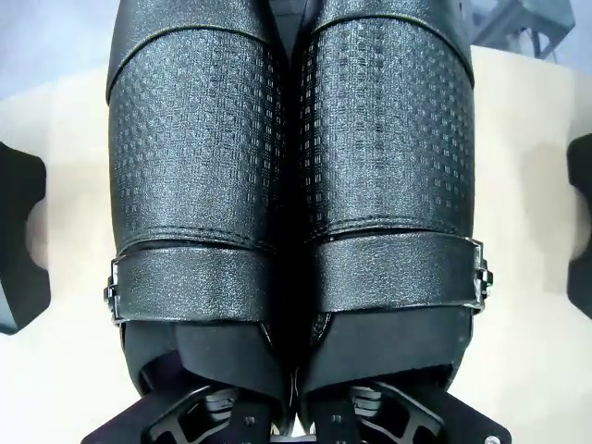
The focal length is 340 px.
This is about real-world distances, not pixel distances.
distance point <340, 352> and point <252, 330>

27 mm

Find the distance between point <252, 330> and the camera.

96 mm

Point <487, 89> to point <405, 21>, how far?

238 mm

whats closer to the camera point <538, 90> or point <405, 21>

point <405, 21>

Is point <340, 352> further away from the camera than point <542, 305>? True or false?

false

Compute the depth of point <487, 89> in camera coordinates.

267 mm

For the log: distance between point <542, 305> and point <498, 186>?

133 mm

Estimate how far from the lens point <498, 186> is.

270 mm

